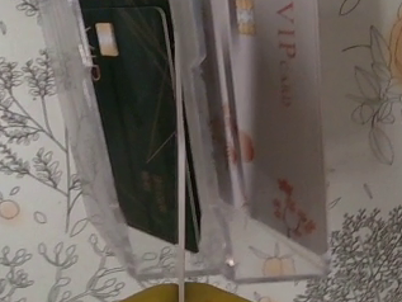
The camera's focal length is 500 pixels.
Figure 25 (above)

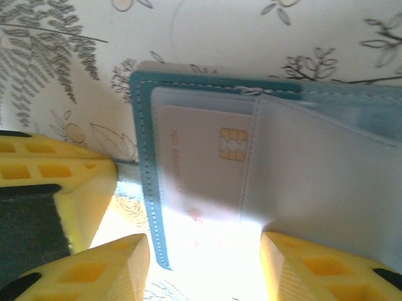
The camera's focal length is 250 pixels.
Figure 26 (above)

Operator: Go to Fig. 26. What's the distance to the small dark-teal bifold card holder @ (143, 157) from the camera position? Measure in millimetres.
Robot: Somewhere near 99mm.
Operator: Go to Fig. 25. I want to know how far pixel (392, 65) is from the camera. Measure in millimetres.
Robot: The depth is 210mm.
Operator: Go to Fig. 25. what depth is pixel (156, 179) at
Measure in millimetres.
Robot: 168mm from the camera.
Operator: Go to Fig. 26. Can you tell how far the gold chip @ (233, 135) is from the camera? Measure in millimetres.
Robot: About 78mm.
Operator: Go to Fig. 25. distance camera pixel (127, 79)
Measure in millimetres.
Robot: It's 155mm away.
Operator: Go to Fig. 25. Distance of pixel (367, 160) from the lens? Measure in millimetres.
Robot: Approximately 226mm.
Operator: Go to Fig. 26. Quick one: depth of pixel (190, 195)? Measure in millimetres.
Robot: Roughly 97mm.
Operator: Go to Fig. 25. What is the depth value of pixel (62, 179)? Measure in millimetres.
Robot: That's 208mm.
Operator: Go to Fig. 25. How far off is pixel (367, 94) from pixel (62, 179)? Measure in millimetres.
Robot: It's about 134mm.
